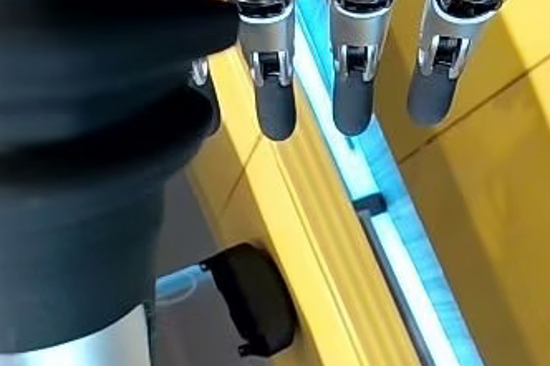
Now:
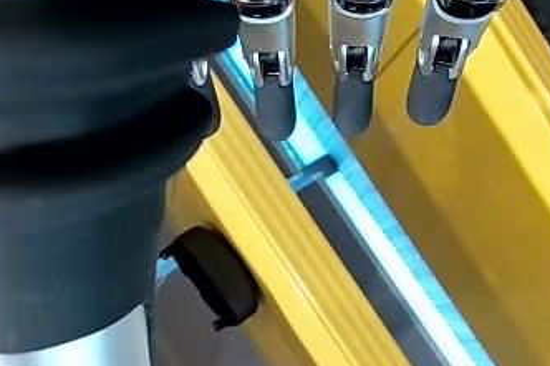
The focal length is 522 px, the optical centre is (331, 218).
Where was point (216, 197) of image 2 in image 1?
[272, 215]
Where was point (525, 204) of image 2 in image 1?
out of view
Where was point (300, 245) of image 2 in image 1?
[356, 285]
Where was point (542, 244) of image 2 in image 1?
out of view
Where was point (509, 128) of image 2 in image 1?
out of view
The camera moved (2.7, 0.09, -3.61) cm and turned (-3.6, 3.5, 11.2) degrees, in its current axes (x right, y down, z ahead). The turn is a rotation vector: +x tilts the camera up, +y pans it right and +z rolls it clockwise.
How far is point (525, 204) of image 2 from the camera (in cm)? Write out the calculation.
Same point in image 1: out of view, so can't triangulate
Estimated depth ≈ 67.2 cm
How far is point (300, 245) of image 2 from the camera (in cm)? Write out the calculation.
Same point in image 1: (356, 285)
Lens distortion: small
With the camera's turn undone = (356, 285) rotated by (3.6, -3.5, -11.2) degrees = (333, 249)
Parallax in x = 333 − 300 = 33 px
Pixels from centre = 333 − 331 = 2 px
Depth = (focal length × move right − pixels from centre × move ahead) ÷ parallax = (522 × 2.7 − 2 × (-3.61)) ÷ 33 = (1409.4 − (-7.22)) ÷ 33 = 1416.62 ÷ 33 = 42.9 cm
